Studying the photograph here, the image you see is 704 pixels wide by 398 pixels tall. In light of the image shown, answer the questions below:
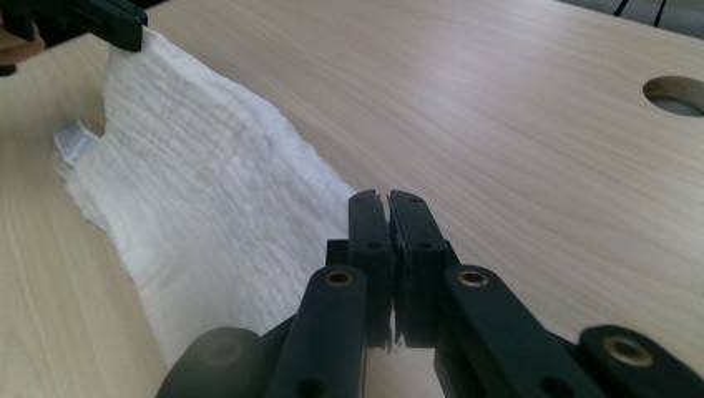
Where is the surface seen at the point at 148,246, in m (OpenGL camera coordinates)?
(-0.130, -0.031, -0.230)

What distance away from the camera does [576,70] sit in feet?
0.983

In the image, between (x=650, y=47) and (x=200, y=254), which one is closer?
(x=200, y=254)

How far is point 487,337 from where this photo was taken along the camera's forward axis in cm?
5.4

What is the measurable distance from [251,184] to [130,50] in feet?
0.443

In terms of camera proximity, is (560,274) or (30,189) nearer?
(560,274)

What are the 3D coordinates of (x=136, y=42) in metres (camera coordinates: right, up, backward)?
(-0.144, 0.105, -0.240)

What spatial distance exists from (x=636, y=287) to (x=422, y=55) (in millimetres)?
252

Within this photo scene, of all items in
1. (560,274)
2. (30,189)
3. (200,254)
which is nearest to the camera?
(560,274)

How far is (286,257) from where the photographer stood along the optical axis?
0.189 metres

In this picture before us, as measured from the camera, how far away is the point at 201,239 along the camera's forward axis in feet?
0.725

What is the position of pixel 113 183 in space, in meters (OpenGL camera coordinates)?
(-0.179, 0.012, -0.270)

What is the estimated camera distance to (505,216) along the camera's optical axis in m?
0.220

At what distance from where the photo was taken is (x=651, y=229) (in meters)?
0.203

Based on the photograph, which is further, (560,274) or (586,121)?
(586,121)

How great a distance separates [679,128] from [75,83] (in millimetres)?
551

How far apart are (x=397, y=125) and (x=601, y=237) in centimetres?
15.5

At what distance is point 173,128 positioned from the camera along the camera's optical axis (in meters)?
0.245

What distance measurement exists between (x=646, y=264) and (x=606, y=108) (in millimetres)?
132

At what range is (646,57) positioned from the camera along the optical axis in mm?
299

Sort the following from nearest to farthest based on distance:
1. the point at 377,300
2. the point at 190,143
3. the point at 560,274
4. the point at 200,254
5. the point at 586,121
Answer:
the point at 377,300 → the point at 560,274 → the point at 200,254 → the point at 190,143 → the point at 586,121

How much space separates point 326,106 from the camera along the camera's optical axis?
0.308 m

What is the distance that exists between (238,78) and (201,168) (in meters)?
0.154
